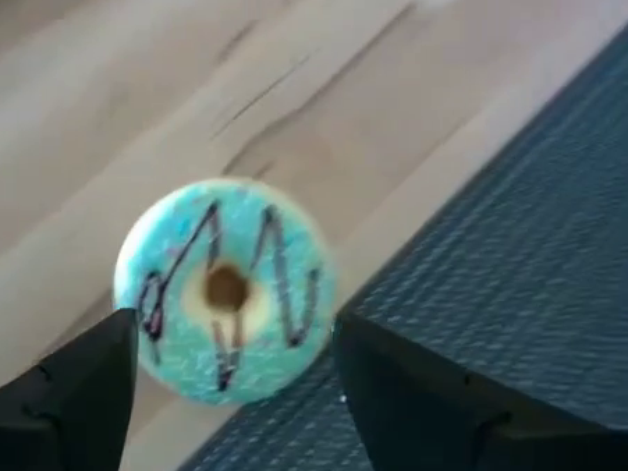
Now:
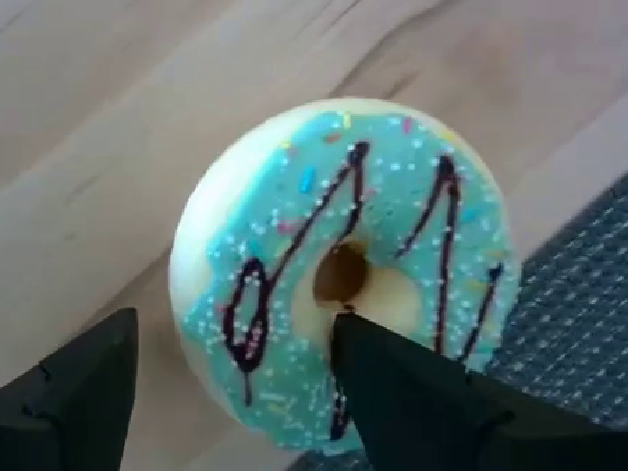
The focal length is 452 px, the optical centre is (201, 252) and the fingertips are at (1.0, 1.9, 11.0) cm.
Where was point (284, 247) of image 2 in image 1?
[171, 263]
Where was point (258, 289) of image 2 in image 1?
[157, 288]
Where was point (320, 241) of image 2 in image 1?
[195, 260]
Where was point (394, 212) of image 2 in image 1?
[241, 241]
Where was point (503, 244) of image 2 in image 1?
[316, 257]
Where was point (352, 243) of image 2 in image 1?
[225, 264]
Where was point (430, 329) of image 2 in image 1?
[278, 312]
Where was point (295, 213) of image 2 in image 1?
[177, 243]
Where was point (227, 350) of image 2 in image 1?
[141, 327]
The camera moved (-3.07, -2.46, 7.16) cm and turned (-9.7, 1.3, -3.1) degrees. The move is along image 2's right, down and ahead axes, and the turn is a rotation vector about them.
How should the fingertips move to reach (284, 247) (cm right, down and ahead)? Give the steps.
Same point in image 1: (171, 263)
Lens distortion: small
With the camera's turn undone = (171, 263) rotated by (9.7, -1.3, 3.1) degrees = (162, 184)
Parallax in x = 162 − 284 = -122 px
Pixels from centre = 162 − 201 = -39 px
Depth = (focal length × move right − pixels from centre × move ahead) ÷ parallax = (452 × (-3.07) − (-39) × 7.16) ÷ (-122) = (-1387.64 − (-279.24)) ÷ (-122) = -1108.4 ÷ (-122) = 9.1 cm
Right of the camera = (x − centre x) × depth ÷ focal length = (284 − 201) × 9.1 ÷ 452 = 1.7 cm
Down from the camera = (y − centre y) × depth ÷ focal length = (247 − 252) × 9.1 ÷ 452 = -0.1 cm
Offset = (right, down, depth) − fingertips = (1.7, -0.1, 9.1) − (1.0, 1.9, 11.0) = (0.7, -2.0, -1.9) cm
Between the fingers? no
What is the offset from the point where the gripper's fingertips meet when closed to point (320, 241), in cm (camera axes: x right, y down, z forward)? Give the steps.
Same point in image 1: (195, 260)
Lens distortion: small
With the camera's turn undone = (195, 260) rotated by (9.7, -1.3, 3.1) degrees = (186, 182)
Parallax in x = 186 − 320 = -134 px
Pixels from centre = 186 − 201 = -15 px
Depth = (focal length × move right − pixels from centre × move ahead) ÷ parallax = (452 × (-3.07) − (-15) × 7.16) ÷ (-134) = (-1387.64 − (-107.4)) ÷ (-134) = -1280.24 ÷ (-134) = 9.6 cm
Right of the camera = (x − centre x) × depth ÷ focal length = (320 − 201) × 9.6 ÷ 452 = 2.5 cm
Down from the camera = (y − centre y) × depth ÷ focal length = (241 − 252) × 9.6 ÷ 452 = -0.2 cm
Offset = (right, down, depth) − fingertips = (2.5, -0.2, 9.6) − (1.0, 1.9, 11.0) = (1.5, -2.1, -1.4) cm
Between the fingers? no
